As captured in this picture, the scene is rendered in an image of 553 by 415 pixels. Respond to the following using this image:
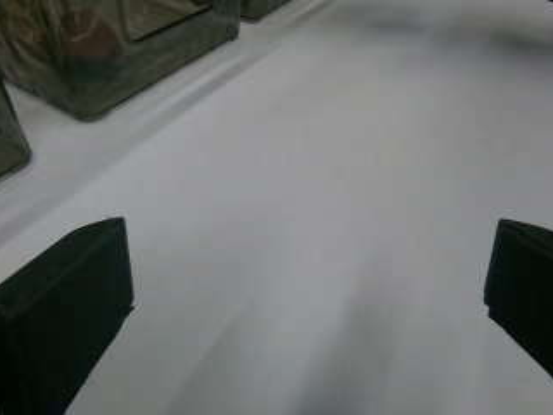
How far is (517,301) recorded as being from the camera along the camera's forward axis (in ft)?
0.263

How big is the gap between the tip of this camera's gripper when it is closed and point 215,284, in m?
0.054

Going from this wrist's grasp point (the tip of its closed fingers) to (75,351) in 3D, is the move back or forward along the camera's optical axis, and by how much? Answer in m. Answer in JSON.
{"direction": "back", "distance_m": 0.048}

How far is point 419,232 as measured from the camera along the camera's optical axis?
180 millimetres

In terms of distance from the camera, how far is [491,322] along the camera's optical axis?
5.96 inches

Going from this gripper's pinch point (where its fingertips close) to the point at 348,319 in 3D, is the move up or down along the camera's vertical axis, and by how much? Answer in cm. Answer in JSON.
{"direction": "down", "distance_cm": 3.6}

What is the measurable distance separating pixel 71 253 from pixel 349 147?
174 millimetres

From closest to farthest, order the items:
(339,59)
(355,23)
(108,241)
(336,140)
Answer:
1. (108,241)
2. (336,140)
3. (339,59)
4. (355,23)

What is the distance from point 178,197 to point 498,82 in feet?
0.878

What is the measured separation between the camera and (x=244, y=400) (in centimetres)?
12.2

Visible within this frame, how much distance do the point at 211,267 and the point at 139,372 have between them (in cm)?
4.7

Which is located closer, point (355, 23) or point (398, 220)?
point (398, 220)

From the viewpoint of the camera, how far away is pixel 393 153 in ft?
0.715

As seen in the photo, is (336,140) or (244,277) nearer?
(244,277)

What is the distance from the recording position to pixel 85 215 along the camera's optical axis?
16.4cm

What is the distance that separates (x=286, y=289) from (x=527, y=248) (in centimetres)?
9.2

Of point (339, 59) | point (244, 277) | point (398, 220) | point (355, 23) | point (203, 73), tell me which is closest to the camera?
point (244, 277)

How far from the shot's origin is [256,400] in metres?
0.123

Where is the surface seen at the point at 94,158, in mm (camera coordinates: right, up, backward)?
(-92, 25, -188)

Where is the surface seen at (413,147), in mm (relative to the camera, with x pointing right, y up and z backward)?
(82, 36, -224)

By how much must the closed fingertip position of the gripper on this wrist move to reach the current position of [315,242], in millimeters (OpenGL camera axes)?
(8, -8, -55)

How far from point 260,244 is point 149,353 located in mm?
62

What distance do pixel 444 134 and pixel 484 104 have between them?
60 mm

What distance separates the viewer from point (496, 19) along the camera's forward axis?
38.7 cm

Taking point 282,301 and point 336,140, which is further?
point 336,140

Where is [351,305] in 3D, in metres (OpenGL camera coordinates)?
(0.030, -0.039, -0.149)

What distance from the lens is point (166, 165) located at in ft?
0.625
